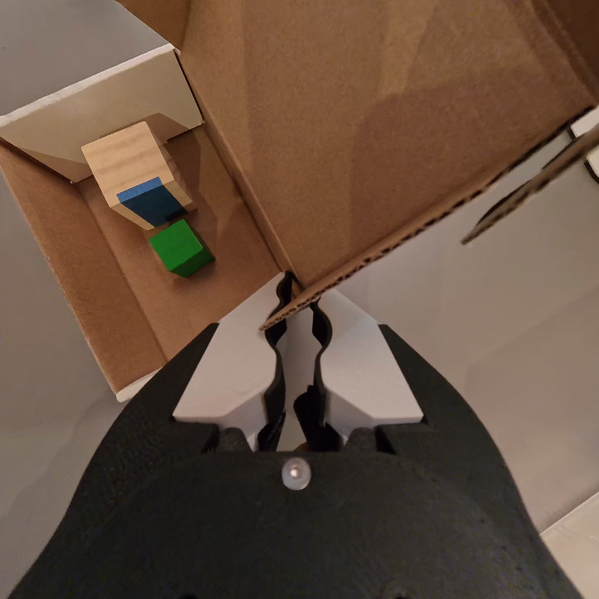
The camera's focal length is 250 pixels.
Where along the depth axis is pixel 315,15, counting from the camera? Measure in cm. Around 8.0 cm.
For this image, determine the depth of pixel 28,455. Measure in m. Around 0.164 m.
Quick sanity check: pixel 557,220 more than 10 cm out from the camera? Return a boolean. True
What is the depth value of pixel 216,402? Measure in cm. Around 6.7 cm.
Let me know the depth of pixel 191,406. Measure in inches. Around 2.6 in.
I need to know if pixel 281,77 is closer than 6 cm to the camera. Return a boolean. False
